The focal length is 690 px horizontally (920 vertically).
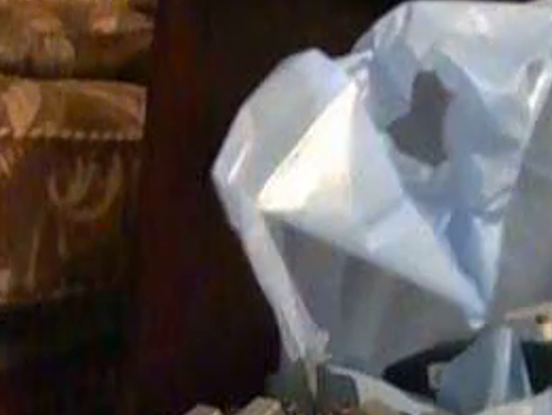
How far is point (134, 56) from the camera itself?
1223 mm

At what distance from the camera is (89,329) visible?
1.09m

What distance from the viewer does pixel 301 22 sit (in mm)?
600

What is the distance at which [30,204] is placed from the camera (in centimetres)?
89.5

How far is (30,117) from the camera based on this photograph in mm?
912

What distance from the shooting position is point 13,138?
2.875 ft

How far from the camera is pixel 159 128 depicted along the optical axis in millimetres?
663

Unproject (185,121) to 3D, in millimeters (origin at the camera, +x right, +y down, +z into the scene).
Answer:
(-88, -62, 657)

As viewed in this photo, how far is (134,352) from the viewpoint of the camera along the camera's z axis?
0.70 metres

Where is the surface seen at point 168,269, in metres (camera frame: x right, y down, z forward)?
(-0.106, 0.045, 0.678)

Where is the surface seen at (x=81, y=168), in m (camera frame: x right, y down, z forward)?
(-0.274, -0.042, 0.965)

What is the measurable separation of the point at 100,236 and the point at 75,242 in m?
0.04

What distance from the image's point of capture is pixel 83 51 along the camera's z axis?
1165 mm
